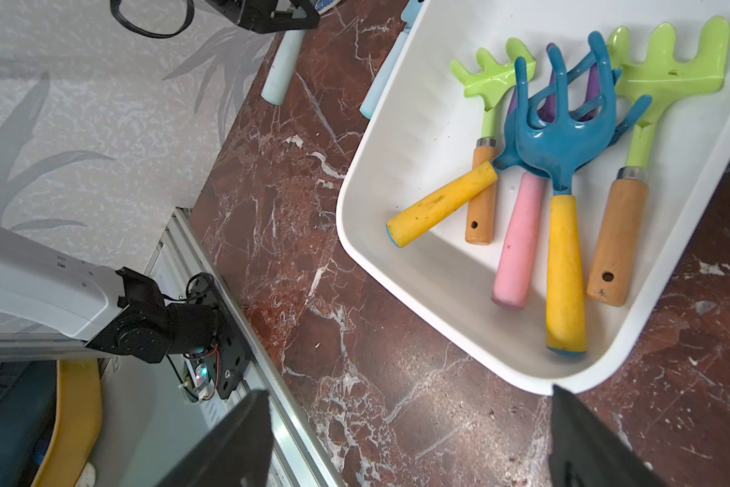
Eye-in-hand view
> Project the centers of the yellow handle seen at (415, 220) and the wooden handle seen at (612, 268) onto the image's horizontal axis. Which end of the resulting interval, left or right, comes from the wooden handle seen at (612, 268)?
right
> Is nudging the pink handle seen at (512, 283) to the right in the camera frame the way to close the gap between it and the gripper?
no
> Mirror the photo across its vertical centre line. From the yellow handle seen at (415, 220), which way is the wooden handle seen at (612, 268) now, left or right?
left
